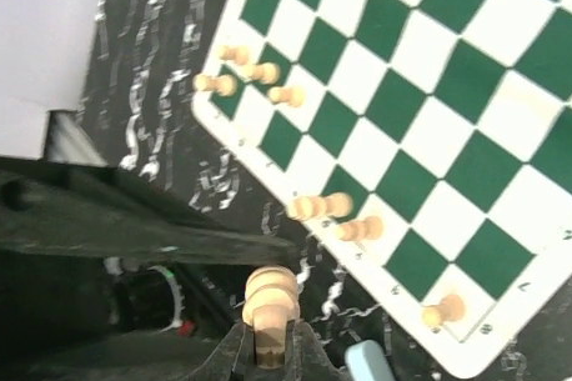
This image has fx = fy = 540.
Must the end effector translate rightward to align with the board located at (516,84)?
Yes
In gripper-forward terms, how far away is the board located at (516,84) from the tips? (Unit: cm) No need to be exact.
18 cm or so.
